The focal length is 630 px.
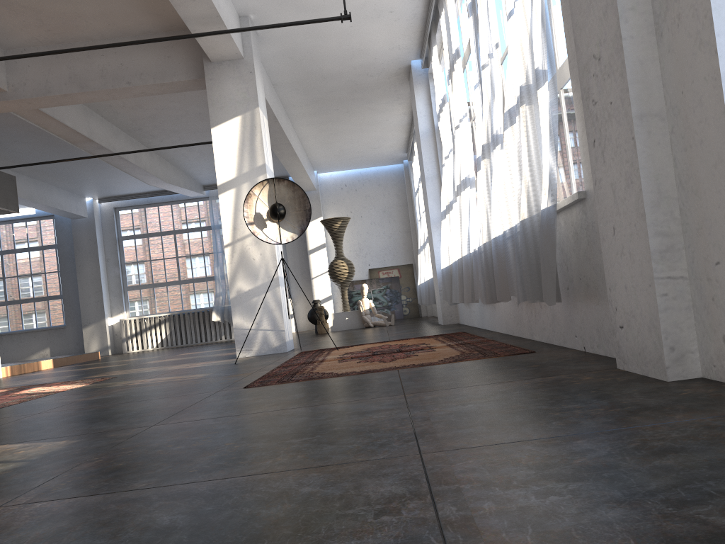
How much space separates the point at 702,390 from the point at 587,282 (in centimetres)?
141

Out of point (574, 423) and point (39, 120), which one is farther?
point (39, 120)

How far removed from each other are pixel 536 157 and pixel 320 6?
15.7 ft

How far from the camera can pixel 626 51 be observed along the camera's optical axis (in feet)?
7.56

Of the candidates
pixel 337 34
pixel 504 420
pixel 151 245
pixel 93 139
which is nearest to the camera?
pixel 504 420

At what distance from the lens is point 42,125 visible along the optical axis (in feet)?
28.9

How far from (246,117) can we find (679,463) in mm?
6859

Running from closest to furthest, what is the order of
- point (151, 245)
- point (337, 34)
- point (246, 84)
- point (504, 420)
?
point (504, 420) < point (246, 84) < point (337, 34) < point (151, 245)

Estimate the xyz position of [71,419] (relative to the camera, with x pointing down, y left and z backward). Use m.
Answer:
(0.71, 1.67, -3.30)

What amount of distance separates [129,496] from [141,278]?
51.2ft

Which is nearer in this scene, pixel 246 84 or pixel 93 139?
pixel 246 84

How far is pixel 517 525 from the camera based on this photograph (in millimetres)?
1059

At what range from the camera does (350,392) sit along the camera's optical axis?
9.90ft

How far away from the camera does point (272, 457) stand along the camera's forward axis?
1817 mm

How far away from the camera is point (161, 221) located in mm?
16156

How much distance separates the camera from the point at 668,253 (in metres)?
2.28

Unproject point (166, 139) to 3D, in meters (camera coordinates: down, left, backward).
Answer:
(-2.73, 4.15, -11.70)

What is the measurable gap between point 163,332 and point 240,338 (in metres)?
9.38

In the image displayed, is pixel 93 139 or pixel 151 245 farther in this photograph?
pixel 151 245

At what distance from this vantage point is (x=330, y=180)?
1628 cm

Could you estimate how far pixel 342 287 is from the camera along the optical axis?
1300 cm

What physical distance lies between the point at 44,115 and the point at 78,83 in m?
1.37

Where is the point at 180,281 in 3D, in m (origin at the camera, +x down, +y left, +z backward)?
(-0.11, 5.35, -16.10)
